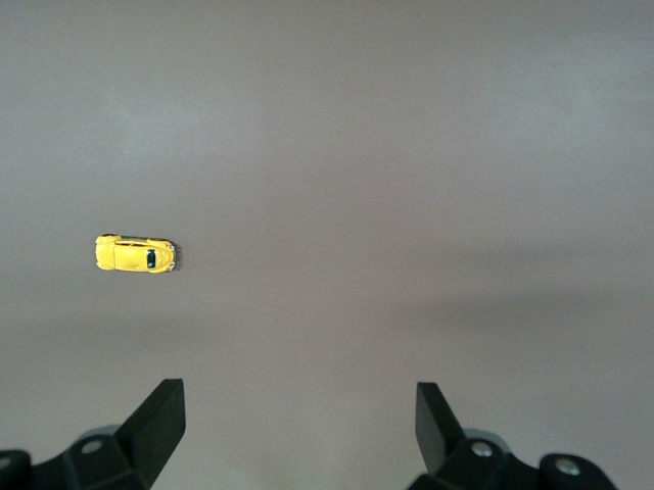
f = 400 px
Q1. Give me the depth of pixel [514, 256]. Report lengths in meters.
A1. ~0.540 meters

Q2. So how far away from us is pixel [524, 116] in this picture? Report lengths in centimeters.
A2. ~50.6 centimeters

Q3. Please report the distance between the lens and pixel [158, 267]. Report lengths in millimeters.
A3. ~536 millimeters

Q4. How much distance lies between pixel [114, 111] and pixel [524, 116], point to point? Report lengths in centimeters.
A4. ~53.6 centimeters

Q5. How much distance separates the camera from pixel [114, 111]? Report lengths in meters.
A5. ~0.518 meters

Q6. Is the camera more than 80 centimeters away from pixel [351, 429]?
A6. No

